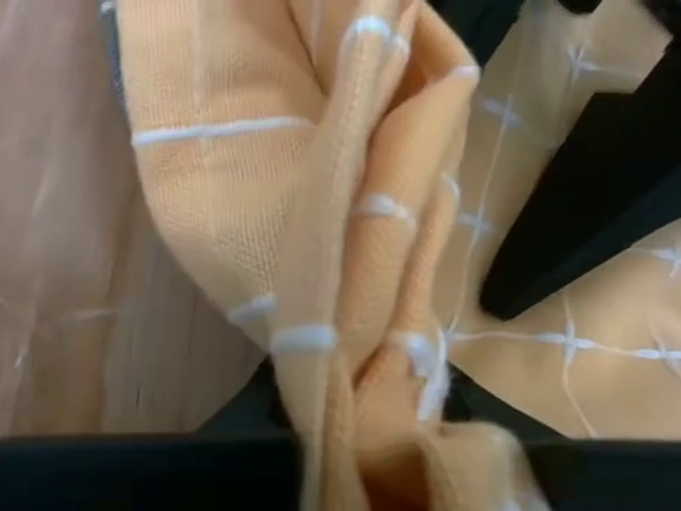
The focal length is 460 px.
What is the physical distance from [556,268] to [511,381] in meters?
0.036

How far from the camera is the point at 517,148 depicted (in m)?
0.145

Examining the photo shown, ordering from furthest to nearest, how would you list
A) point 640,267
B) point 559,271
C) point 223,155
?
point 640,267 > point 559,271 > point 223,155

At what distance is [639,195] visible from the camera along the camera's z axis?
12.3cm

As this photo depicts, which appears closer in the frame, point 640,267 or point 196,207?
point 196,207

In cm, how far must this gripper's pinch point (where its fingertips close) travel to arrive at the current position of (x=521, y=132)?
8.6

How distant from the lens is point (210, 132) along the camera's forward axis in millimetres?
88

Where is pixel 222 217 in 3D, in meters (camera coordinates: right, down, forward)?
(-0.022, -0.007, 0.084)

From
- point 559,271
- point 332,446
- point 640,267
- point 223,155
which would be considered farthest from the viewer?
point 640,267

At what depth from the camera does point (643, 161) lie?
0.417 ft

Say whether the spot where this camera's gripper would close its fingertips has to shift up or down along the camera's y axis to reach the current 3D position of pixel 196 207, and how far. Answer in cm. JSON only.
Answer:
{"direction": "up", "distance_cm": 2.8}

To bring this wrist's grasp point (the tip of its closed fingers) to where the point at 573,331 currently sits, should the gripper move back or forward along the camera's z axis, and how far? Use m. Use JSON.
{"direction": "forward", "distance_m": 0.045}

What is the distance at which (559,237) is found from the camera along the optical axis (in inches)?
5.17

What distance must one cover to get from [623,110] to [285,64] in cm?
10.4

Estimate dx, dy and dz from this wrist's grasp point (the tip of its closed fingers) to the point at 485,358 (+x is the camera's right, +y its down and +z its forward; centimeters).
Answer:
(4.0, 1.0, 2.5)

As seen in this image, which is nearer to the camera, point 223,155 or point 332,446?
point 332,446

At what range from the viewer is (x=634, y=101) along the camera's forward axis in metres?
0.139

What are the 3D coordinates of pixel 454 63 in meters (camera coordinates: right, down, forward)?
(0.024, -0.040, 0.098)

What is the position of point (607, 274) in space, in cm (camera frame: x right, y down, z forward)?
(9.2, 0.7, 16.6)

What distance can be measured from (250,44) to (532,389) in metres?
0.123

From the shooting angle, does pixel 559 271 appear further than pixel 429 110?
Yes

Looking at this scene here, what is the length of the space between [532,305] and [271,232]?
8.6cm

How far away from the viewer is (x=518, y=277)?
13.3 cm

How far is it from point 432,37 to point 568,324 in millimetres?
104

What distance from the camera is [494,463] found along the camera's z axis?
0.167 feet

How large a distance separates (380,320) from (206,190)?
0.040 meters

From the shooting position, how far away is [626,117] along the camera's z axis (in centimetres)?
13.8
